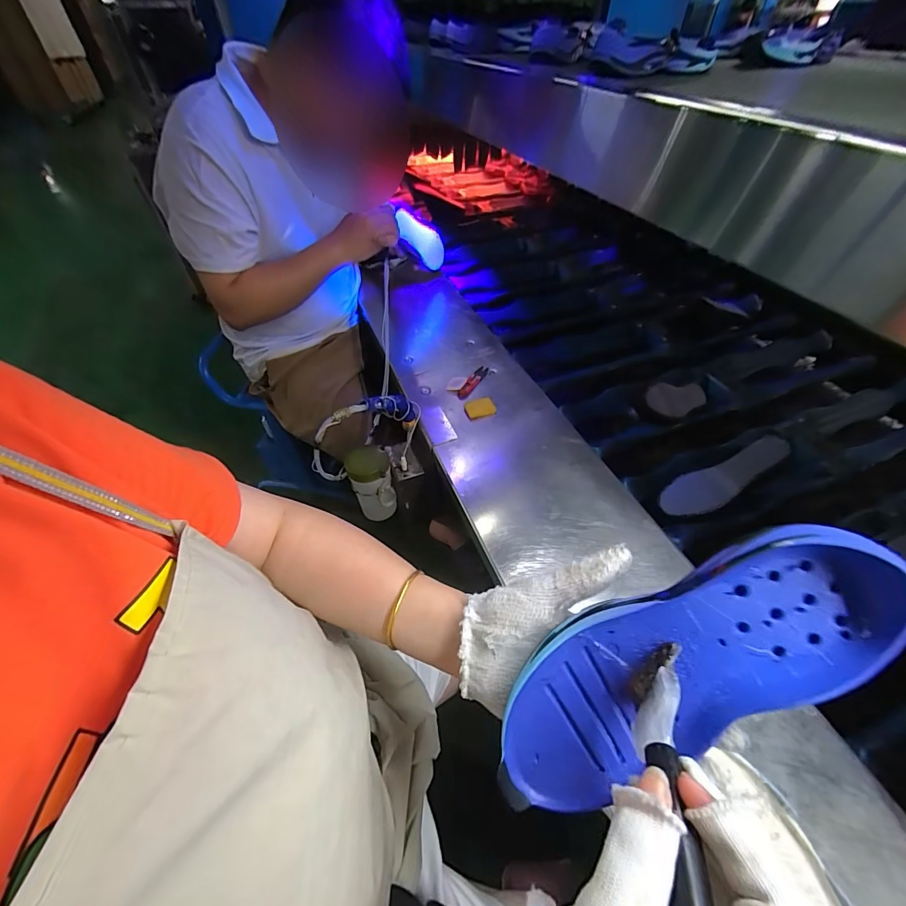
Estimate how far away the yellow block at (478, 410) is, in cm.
70.9
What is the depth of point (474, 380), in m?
0.76
